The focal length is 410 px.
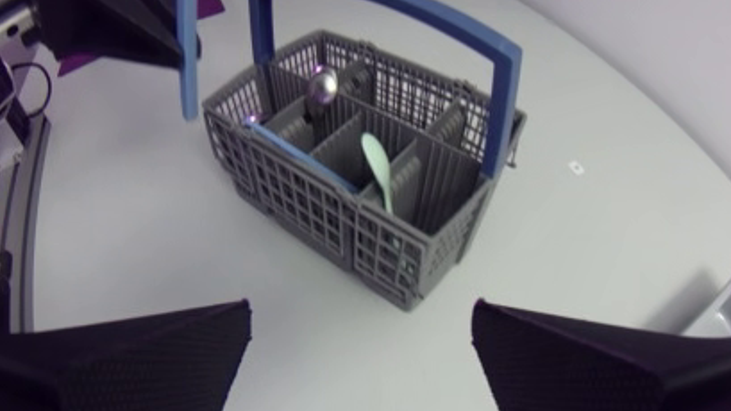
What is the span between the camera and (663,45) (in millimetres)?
469

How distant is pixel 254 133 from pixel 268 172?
0.104 ft

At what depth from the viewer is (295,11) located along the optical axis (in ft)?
2.140

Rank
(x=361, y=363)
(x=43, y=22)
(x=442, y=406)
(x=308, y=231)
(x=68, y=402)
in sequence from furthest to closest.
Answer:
(x=308, y=231)
(x=361, y=363)
(x=442, y=406)
(x=43, y=22)
(x=68, y=402)

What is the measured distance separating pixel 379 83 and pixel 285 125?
0.364ft

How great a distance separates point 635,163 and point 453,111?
301 millimetres

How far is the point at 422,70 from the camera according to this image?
32.7 cm

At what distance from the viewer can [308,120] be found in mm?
333

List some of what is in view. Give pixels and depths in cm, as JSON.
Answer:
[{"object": "pale green utensil", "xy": [379, 170], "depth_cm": 25.0}]

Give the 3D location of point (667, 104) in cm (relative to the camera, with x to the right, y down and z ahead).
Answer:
(48.6, -16.3, 50.8)

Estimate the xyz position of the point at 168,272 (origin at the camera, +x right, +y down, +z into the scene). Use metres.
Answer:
(-0.182, 0.062, 0.342)

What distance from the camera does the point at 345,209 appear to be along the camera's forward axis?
0.258 m

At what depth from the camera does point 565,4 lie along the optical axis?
24.40 inches

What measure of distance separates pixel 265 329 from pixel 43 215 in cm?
33.0

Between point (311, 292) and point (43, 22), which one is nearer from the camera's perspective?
point (43, 22)

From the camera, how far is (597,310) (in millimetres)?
317

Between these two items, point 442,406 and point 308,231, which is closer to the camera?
point 442,406

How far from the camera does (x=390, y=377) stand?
0.289 meters
